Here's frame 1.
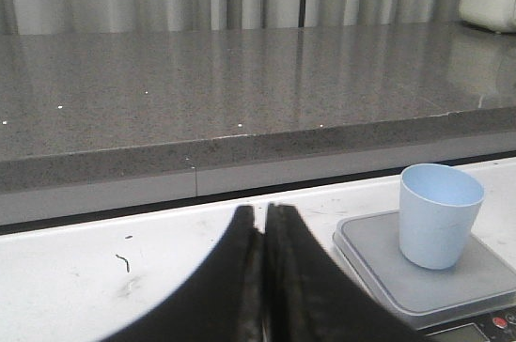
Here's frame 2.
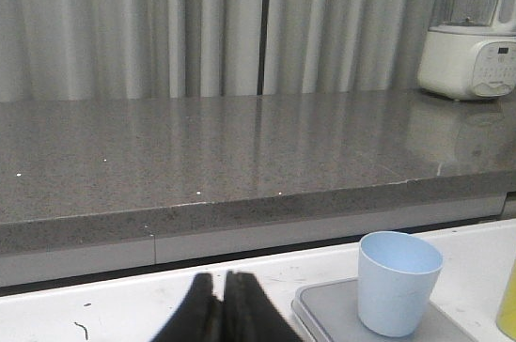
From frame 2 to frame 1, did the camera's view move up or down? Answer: down
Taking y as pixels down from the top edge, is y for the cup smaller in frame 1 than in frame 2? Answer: yes
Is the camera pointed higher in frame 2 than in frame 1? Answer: yes
